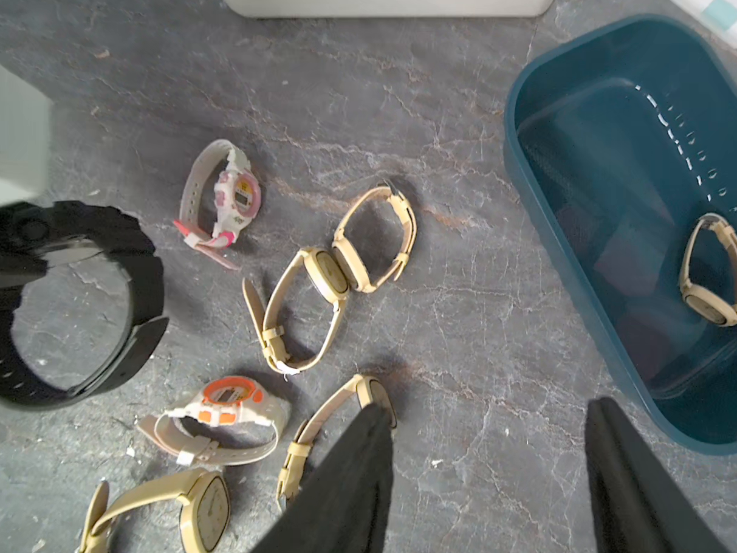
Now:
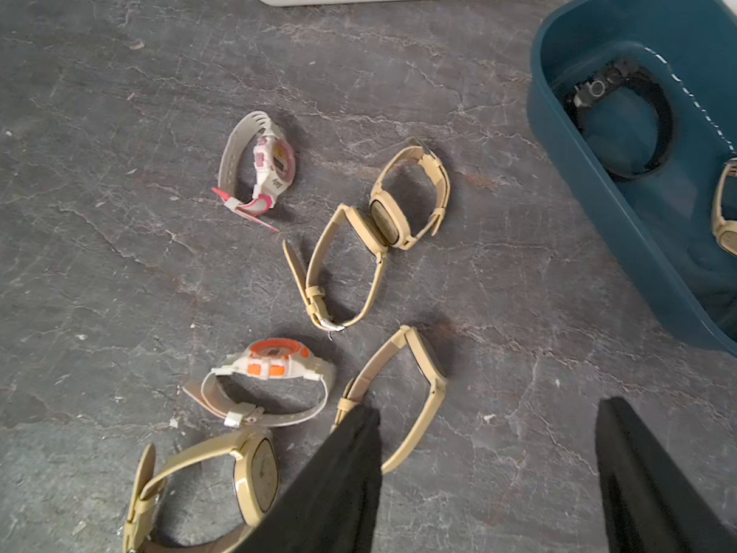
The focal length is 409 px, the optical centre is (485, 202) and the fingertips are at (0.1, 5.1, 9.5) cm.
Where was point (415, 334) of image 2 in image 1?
[366, 385]
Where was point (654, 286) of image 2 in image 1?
[605, 350]
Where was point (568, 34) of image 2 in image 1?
[548, 80]
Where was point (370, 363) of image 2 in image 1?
[323, 407]
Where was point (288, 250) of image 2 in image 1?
[248, 288]
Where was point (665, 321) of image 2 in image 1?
[616, 380]
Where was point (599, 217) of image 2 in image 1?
[560, 272]
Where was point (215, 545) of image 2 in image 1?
out of view
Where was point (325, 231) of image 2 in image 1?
[285, 274]
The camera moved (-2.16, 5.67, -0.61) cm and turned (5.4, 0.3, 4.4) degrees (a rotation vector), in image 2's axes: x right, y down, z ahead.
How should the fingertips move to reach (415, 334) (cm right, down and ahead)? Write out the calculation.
Match in image 1: (366, 385)
Lens distortion: small
Without the rotation = (366, 385) rotated by (-5.4, -0.3, -4.4) degrees = (374, 443)
Shift in y = 443 − 334 = 109 px
Pixels from centre = 443 − 202 = 241 px
Depth = (focal length × move down − pixels from centre × move ahead) / shift = (409 × 5.67 − 241 × (-0.61)) / 109 = (2319.03 − (-147.01)) / 109 = 2466.04 / 109 = 22.6 cm
Right of the camera ≈ -3.9 cm
Down from the camera ≈ 6.8 cm
Offset = (right, down, depth) − fingertips = (-3.9, 6.8, 22.6) − (0.1, 5.1, 9.5) = (-4.0, 1.7, 13.1) cm
Is that point where the fingertips would close? no
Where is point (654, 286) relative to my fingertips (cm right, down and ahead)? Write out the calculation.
Match in image 1: (605, 350)
Lens distortion: small
Without the rotation = (605, 350) rotated by (-5.4, -0.3, -4.4) degrees = (620, 385)
Shift in y = 385 − 286 = 99 px
Pixels from centre = 385 − 202 = 183 px
Depth = (focal length × move down − pixels from centre × move ahead) / shift = (409 × 5.67 − 183 × (-0.61)) / 99 = (2319.03 − (-111.63)) / 99 = 2430.66 / 99 = 24.6 cm
Right of the camera ≈ 10.1 cm
Down from the camera ≈ 4.7 cm
Offset = (right, down, depth) − fingertips = (10.1, 4.7, 24.6) − (0.1, 5.1, 9.5) = (10.0, -0.4, 15.1) cm
Is that point where the fingertips would close? no
